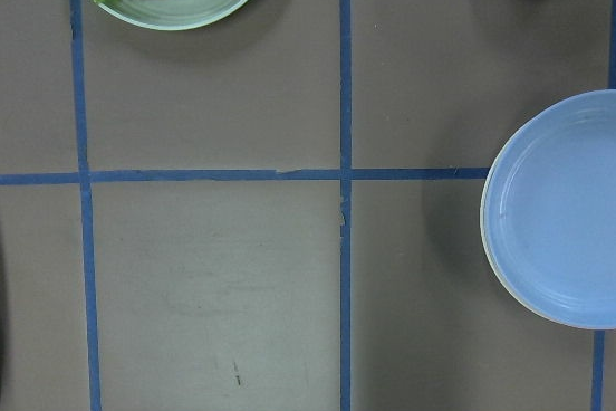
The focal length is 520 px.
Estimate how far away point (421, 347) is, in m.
0.49
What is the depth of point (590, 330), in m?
0.49
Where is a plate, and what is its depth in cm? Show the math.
Location: (588, 213)
Endpoints: (587, 93), (587, 327)
Size in the image = 327 - 93 = 234 px
Actual size: about 20.5 cm
Distance = focal length * actual size / size in the image = 520 * 20.5 / 234 = 45.6 cm
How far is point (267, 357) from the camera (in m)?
0.50
